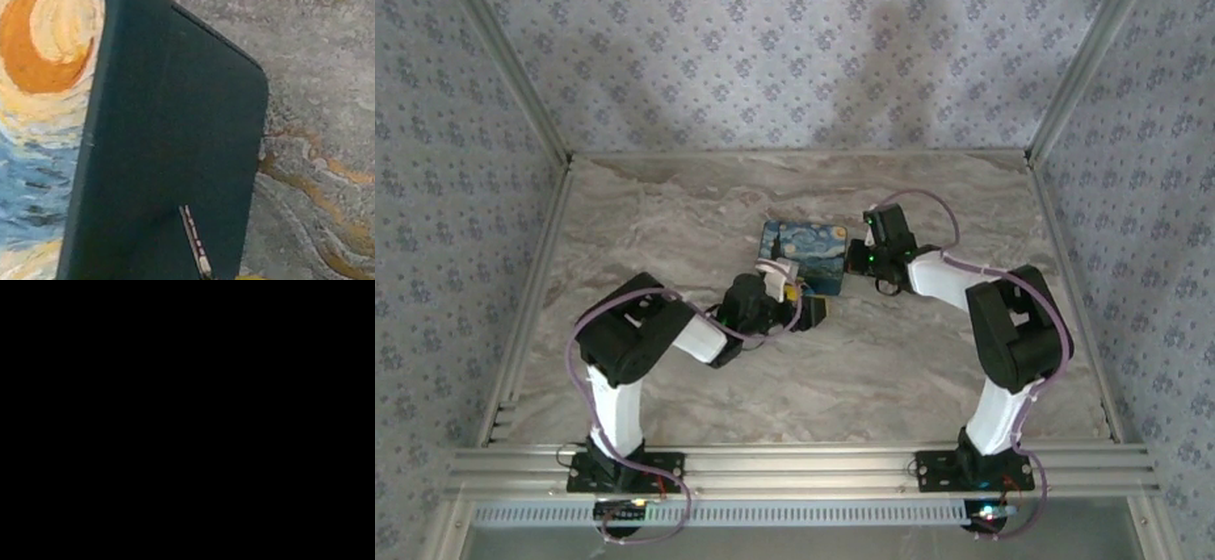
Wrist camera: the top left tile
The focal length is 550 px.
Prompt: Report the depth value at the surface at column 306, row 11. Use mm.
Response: In camera coordinates, the surface at column 306, row 11 has a depth of 144 millimeters.

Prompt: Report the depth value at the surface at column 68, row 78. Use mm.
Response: In camera coordinates, the surface at column 68, row 78 has a depth of 81 millimeters.

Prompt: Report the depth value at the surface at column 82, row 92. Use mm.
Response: In camera coordinates, the surface at column 82, row 92 has a depth of 80 millimeters.

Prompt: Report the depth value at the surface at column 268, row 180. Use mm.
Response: In camera coordinates, the surface at column 268, row 180 has a depth of 144 millimeters.

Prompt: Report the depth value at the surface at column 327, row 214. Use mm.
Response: In camera coordinates, the surface at column 327, row 214 has a depth of 136 millimeters.

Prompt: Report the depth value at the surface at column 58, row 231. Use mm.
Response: In camera coordinates, the surface at column 58, row 231 has a depth of 79 millimeters.

